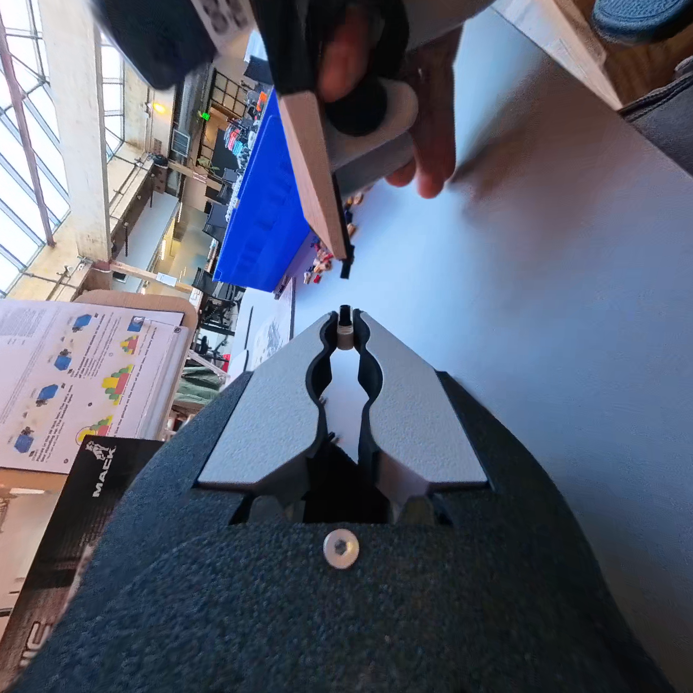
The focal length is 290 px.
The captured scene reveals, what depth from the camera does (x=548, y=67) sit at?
14.6 cm

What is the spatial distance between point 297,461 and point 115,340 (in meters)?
0.602

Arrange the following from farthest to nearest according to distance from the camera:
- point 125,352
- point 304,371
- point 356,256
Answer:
point 125,352 → point 356,256 → point 304,371

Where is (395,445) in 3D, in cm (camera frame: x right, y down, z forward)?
(1.2, 2.5, 7.2)

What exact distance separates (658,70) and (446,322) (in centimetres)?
84.7

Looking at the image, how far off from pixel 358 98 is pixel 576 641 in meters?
0.169

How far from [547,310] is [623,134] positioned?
7.0cm

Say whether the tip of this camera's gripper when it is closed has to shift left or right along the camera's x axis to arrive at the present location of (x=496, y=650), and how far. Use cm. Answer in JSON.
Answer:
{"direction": "right", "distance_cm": 2.0}

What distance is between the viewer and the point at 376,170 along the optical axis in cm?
15.2

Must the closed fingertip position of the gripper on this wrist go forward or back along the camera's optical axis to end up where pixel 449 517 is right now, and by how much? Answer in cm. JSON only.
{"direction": "back", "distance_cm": 9.4}

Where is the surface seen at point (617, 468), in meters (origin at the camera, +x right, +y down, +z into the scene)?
(0.080, 0.036, 0.086)

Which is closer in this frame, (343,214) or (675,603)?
(675,603)

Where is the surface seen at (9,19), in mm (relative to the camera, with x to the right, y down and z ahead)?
(-4923, -4776, 4248)

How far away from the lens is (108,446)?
1.196 feet

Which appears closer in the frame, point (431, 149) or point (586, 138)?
point (586, 138)

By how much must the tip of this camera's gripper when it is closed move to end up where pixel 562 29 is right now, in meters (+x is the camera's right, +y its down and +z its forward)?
(0.410, -0.588, 0.400)

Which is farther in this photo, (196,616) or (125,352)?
(125,352)

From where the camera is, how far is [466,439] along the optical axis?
7.4cm

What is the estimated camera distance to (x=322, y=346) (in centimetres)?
10.9

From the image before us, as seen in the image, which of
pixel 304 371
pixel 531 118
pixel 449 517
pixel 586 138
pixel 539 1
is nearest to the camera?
pixel 449 517

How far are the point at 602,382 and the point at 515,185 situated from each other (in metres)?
0.104

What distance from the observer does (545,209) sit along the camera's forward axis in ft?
0.415

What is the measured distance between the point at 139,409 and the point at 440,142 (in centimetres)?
54.3

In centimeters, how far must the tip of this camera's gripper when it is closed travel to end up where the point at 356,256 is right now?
14.5

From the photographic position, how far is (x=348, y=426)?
213mm

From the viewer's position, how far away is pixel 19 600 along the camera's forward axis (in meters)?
0.283

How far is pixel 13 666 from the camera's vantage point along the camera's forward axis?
0.873 feet
